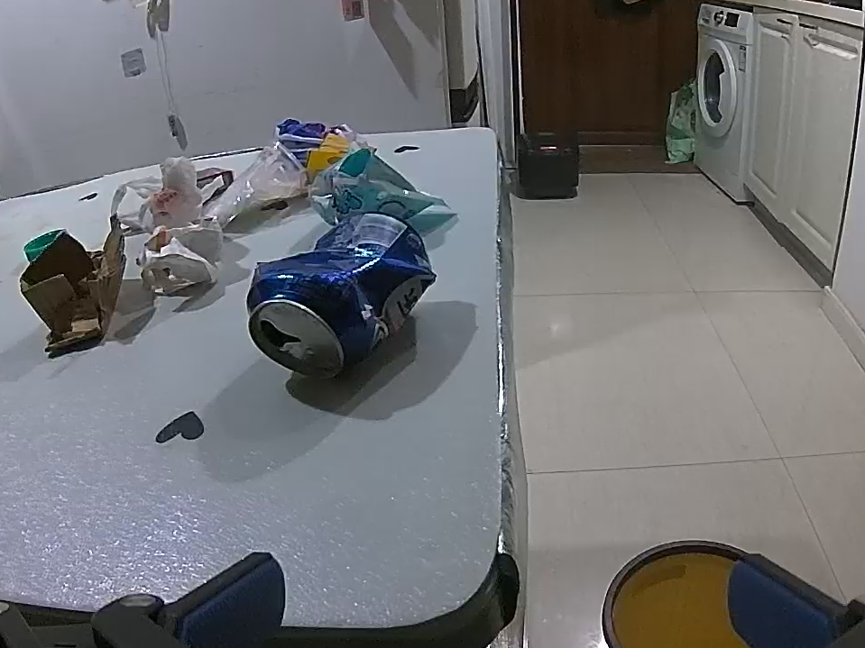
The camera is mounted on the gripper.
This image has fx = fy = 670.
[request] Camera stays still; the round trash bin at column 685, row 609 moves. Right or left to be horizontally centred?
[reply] Left
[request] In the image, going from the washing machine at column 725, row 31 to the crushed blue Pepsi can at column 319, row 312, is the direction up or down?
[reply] Down
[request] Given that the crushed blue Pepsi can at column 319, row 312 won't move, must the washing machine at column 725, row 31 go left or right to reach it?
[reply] Left
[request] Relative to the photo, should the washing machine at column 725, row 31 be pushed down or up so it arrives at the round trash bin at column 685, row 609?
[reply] Down
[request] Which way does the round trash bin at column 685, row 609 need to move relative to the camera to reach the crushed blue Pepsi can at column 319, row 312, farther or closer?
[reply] Closer
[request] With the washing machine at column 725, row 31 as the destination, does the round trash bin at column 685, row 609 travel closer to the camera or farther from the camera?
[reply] Farther
